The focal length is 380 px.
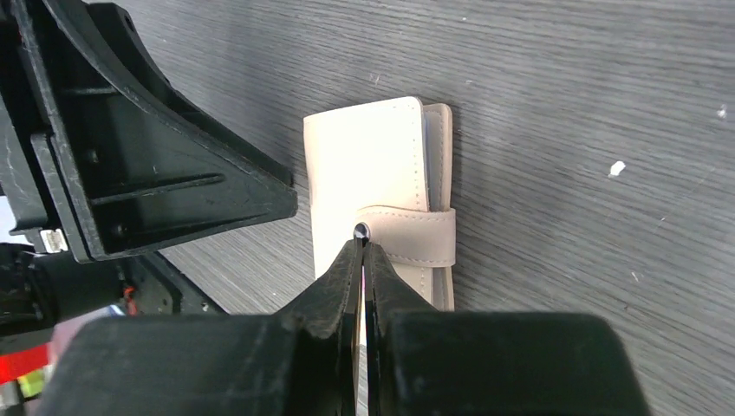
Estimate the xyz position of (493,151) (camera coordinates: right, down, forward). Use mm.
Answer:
(49, -23, 147)

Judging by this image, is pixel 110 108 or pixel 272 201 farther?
pixel 272 201

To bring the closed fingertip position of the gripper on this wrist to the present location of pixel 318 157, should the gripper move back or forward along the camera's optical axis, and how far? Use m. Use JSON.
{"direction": "forward", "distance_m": 0.018}

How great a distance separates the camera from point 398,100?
14.0 centimetres

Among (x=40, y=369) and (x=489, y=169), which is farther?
(x=40, y=369)

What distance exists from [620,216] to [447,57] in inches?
3.40

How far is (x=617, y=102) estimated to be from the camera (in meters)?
0.120

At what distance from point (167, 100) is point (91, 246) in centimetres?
7.9

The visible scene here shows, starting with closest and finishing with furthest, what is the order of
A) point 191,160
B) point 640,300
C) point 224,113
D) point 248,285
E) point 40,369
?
point 640,300 < point 191,160 < point 224,113 < point 248,285 < point 40,369

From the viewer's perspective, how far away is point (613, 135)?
0.403ft

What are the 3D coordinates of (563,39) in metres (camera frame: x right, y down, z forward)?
(0.066, -0.058, 0.126)

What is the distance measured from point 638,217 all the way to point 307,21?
0.550 ft

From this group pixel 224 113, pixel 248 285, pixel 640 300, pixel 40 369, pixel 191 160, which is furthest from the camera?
pixel 40 369

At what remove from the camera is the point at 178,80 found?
264 mm

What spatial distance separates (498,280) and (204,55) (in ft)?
0.733

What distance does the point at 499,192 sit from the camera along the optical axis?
0.148 m

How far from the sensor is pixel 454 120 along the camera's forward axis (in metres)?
0.153

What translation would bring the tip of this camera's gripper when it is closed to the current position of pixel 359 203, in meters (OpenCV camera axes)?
(-0.001, -0.019, 0.009)

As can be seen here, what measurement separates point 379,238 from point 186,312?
0.810 feet

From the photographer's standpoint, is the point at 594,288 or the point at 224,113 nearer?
the point at 594,288

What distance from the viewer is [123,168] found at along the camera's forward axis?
148 millimetres

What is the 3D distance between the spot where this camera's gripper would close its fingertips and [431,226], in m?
0.029

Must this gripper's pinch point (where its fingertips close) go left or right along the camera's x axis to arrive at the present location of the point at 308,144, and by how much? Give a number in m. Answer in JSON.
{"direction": "left", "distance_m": 0.025}

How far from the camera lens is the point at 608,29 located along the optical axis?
0.389 ft

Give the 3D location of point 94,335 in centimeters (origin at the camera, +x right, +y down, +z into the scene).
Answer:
(-2.5, 1.1, 3.3)

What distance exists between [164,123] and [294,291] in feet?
0.420

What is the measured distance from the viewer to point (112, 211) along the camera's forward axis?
14.7 cm
